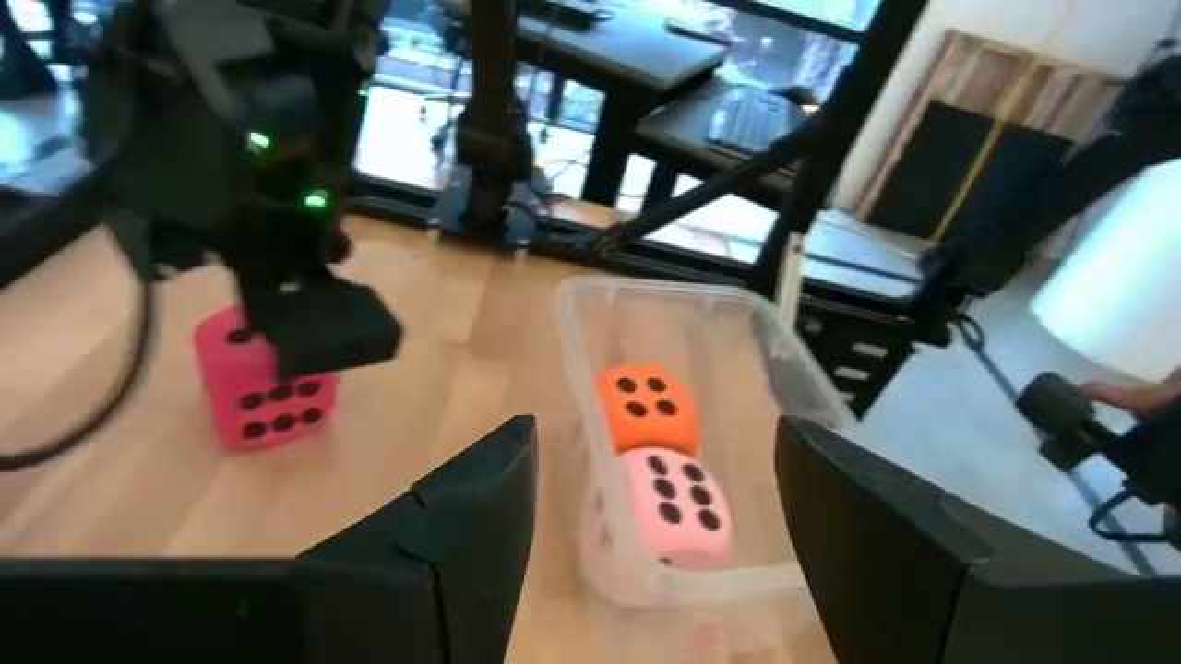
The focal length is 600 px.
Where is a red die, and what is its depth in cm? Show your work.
Location: (268, 412)
Endpoints: (195, 351), (311, 431)
Apparent size = √((311 − 195)² + (431 − 351)²) = 141 px
Real size ≈ 10.2 cm
Distance = focal length × real size ÷ apparent size = 600 × 10.2 ÷ 141 = 43.4 cm
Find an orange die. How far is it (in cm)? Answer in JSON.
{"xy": [650, 404], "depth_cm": 46.7}
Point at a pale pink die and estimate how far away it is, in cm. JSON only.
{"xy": [678, 500], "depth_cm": 39.6}
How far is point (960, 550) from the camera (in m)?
0.06
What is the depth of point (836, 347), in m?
0.81
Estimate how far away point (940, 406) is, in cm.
209.4
